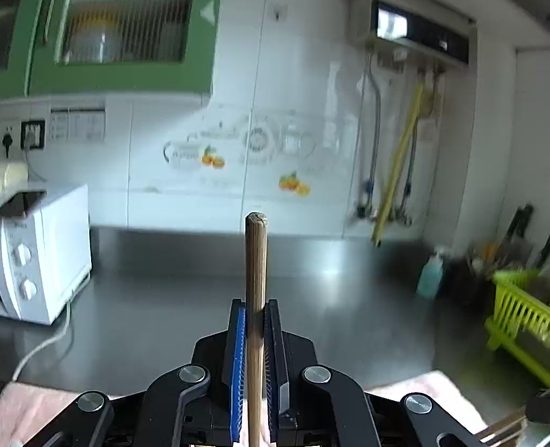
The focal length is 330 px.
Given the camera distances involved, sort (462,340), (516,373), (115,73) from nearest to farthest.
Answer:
(115,73), (516,373), (462,340)

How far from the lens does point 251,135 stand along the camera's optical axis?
89.8cm

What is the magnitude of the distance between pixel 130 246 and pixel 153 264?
0.09m

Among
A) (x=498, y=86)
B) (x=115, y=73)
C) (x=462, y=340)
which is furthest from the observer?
(x=498, y=86)

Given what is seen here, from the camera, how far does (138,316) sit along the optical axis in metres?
0.67

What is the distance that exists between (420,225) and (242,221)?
62.5 centimetres

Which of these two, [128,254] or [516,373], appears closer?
[516,373]

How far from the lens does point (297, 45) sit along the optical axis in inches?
33.31

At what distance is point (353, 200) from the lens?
1.02 m

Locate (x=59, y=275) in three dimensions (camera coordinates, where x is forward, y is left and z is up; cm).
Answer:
(59.5, 46.4, -11.3)

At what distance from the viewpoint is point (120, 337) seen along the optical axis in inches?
22.94

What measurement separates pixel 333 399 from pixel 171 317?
0.69 metres

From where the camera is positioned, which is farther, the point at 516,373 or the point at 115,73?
the point at 516,373

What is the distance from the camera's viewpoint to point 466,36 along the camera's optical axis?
750 millimetres

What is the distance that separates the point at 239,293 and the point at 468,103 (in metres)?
0.92

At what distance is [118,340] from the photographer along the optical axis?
57.2cm

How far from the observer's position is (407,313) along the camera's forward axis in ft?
2.76

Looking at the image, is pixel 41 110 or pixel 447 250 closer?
pixel 41 110

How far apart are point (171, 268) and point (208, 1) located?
0.71 meters

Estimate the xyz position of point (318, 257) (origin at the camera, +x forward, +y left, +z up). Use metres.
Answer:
(1.028, -0.139, -0.106)

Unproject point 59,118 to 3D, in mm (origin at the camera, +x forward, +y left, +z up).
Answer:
(749, 603, 299)

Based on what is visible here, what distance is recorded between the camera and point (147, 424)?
0.06 m

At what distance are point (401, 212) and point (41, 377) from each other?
1.07m
